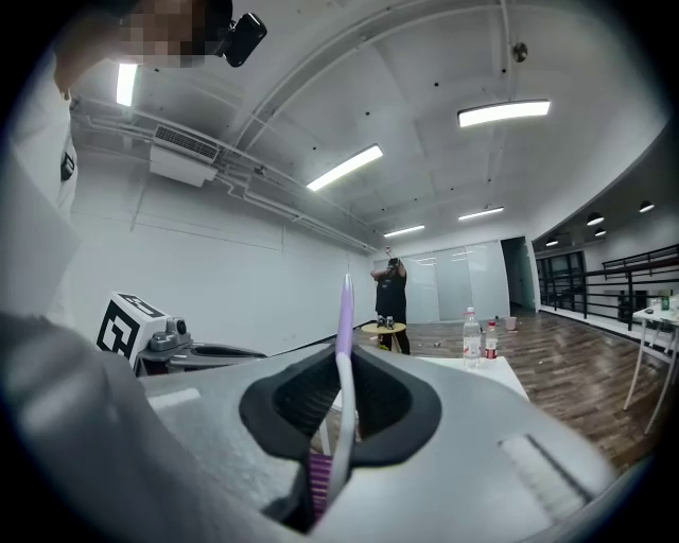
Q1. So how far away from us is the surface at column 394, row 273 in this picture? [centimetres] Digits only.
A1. 227.2

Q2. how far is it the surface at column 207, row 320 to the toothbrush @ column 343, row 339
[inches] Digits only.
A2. 109.1

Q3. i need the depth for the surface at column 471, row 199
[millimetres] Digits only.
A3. 3814

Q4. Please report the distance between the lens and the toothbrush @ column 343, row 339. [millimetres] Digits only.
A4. 98

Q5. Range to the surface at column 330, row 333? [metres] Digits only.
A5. 3.874

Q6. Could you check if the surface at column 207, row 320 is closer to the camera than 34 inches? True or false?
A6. false

